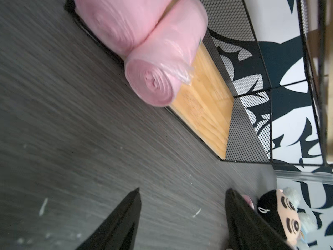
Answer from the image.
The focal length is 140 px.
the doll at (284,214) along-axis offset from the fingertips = 17.0 cm
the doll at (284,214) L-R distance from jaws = right 28.5 cm
